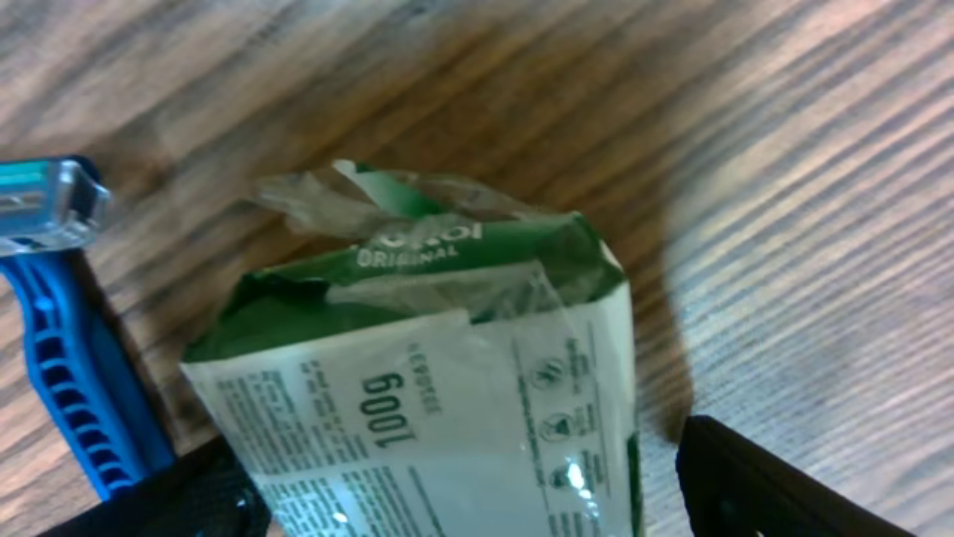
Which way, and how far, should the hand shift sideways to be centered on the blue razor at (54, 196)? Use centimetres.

To line the gripper up with the blue razor at (54, 196), it needs to move 5.1 centimetres left.

